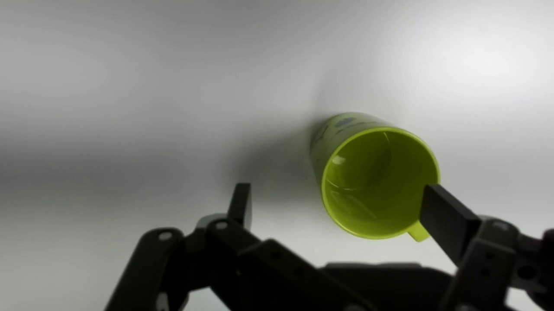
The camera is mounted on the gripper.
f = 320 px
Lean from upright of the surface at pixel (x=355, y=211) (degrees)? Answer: 3 degrees.
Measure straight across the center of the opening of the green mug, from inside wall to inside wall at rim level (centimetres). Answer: 8.3cm.
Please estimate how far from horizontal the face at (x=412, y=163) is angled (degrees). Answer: 85 degrees.
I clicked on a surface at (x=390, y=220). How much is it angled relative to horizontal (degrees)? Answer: 90 degrees.
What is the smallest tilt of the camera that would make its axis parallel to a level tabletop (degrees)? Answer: 74 degrees.
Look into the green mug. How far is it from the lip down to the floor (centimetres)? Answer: 9.0cm.
